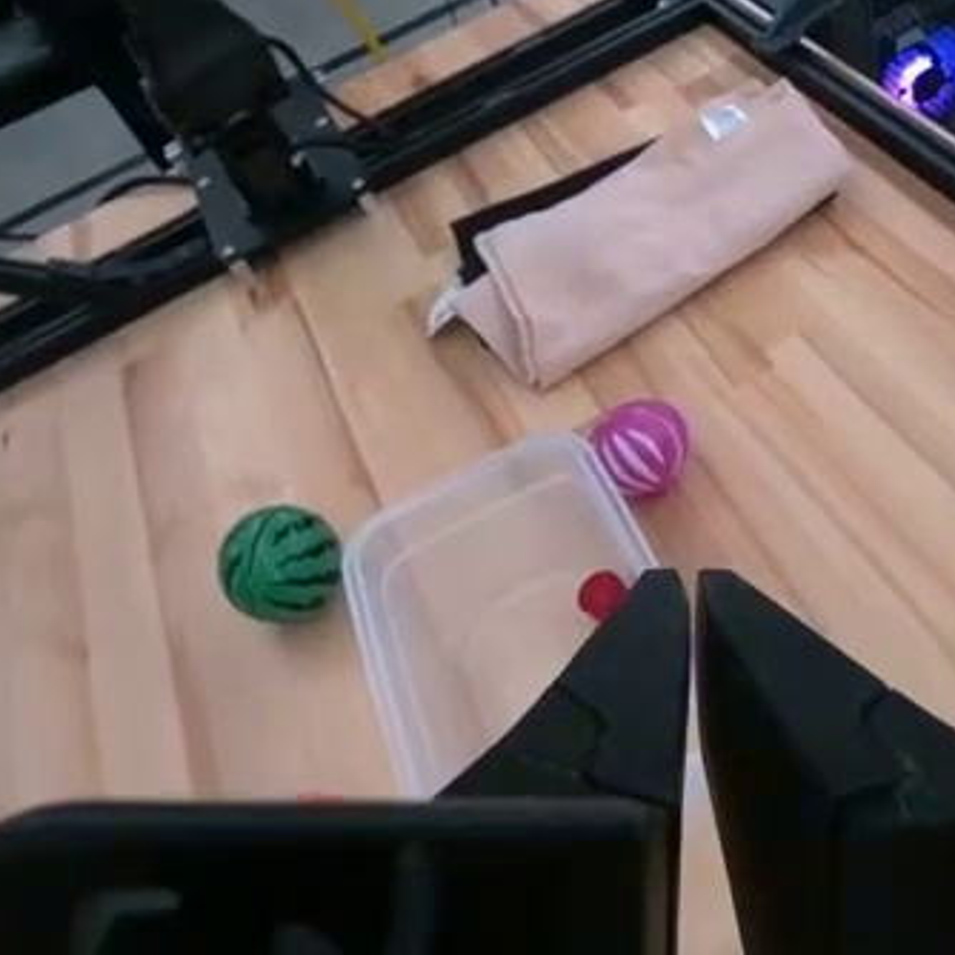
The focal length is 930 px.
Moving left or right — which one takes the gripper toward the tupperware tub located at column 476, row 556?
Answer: left
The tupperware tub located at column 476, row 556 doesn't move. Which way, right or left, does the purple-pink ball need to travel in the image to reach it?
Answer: left
